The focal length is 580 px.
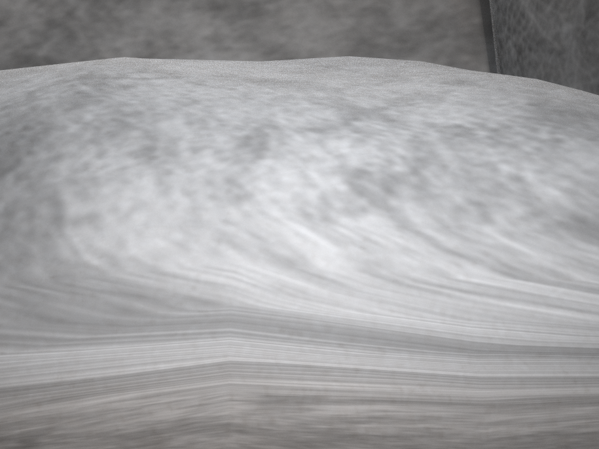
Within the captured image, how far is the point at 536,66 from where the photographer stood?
0.37m

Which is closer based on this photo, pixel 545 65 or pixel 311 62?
pixel 311 62

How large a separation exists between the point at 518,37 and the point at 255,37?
0.19 meters

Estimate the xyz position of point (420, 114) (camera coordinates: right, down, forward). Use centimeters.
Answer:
(4, -4, 20)

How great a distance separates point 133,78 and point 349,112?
85mm

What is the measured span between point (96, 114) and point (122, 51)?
270 millimetres

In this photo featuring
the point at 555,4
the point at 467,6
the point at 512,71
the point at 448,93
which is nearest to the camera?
the point at 448,93

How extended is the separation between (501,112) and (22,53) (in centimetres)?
38

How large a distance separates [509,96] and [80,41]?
342 mm

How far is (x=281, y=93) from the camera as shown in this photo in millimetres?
215

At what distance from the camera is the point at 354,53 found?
43cm

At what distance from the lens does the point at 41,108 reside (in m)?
0.19

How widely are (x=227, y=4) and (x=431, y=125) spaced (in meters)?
0.29

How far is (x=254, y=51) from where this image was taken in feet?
1.40

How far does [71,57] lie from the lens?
433 millimetres

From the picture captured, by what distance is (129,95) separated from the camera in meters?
0.20

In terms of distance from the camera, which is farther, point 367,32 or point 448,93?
point 367,32

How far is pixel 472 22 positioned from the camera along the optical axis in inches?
16.7

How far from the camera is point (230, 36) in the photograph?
1.40ft

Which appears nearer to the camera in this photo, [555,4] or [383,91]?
[383,91]

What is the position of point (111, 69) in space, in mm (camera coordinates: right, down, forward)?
(-75, -61, 225)

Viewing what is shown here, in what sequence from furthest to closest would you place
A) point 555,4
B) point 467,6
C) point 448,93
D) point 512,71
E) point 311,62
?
point 467,6
point 512,71
point 555,4
point 311,62
point 448,93

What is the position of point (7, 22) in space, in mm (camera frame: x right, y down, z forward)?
(-225, -155, 432)
